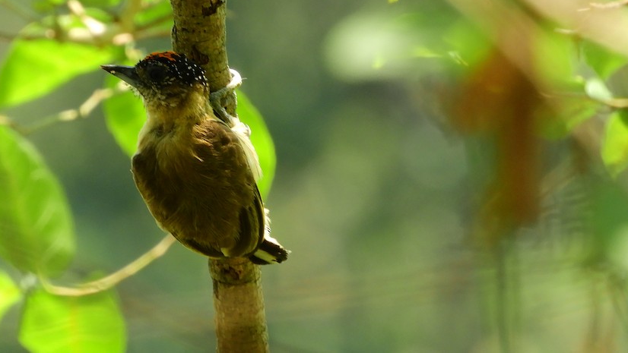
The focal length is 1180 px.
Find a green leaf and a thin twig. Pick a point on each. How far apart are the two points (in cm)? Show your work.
Green leaf: at (20, 206), depth: about 37.4 cm
Thin twig: at (115, 275), depth: about 37.1 cm
Offset in the image plane: about 3.7 cm
Depth offset = 37.4 - 37.1 = 0.3 cm
Distance = sqrt(offset in the image plane^2 + depth offset^2) = sqrt(3.7^2 + 0.3^2) = 3.7 cm
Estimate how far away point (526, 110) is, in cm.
20.9
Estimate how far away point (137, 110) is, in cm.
42.4
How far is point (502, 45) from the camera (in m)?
0.212
